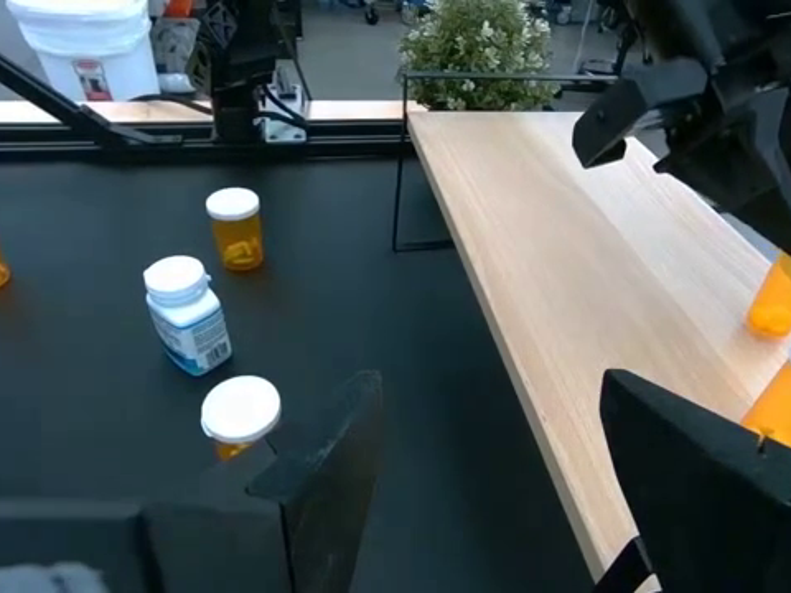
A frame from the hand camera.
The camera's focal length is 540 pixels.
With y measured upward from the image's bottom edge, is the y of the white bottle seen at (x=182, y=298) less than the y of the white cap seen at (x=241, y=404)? no
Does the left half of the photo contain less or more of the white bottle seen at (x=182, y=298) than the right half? more
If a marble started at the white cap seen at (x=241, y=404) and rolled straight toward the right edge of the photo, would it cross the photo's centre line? yes
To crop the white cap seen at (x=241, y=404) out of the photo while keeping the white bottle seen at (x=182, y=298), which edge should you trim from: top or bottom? bottom
